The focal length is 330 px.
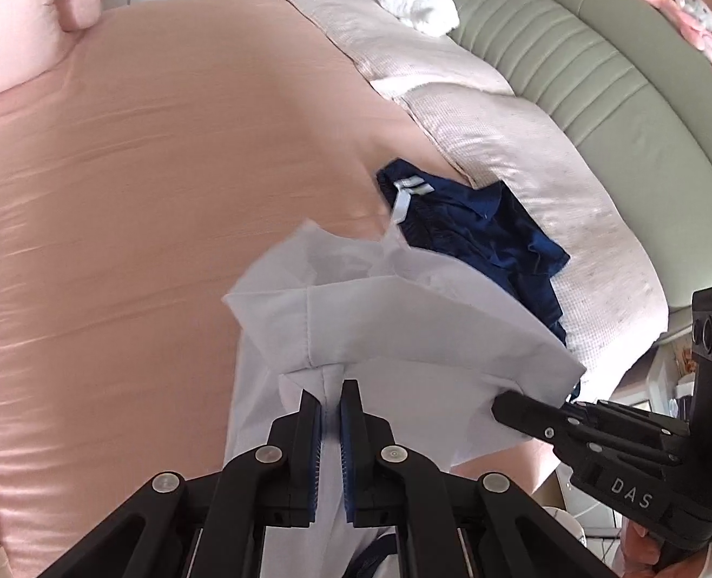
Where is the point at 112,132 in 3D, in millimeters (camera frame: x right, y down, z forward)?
(-335, -226, 336)

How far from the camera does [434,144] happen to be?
0.53 meters

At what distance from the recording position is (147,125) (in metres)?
0.36

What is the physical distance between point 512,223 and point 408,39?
0.56 meters

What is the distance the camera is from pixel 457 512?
0.207 ft

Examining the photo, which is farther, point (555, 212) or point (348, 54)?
point (348, 54)

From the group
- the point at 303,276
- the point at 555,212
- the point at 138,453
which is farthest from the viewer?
the point at 555,212

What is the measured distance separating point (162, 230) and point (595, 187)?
0.76 m

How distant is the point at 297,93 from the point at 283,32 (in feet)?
1.03

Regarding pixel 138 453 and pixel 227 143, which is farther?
pixel 227 143

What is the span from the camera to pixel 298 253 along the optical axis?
0.556 feet

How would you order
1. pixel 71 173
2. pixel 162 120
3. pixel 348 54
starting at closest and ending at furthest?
pixel 71 173
pixel 162 120
pixel 348 54

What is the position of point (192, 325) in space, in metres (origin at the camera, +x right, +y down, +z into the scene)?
(-0.147, 0.032, 0.274)

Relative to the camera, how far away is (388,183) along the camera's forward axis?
0.43m

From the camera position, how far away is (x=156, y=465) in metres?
0.21

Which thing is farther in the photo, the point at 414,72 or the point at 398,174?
the point at 414,72

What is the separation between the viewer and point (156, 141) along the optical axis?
0.35 m

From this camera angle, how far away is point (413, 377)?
162mm

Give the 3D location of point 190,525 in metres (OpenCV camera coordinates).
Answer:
(-0.037, 0.055, 0.056)

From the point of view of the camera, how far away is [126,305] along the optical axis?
259mm

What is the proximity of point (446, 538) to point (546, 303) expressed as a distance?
40.6cm

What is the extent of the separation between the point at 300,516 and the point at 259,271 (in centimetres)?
12.3

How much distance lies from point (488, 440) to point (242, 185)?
35.2 cm
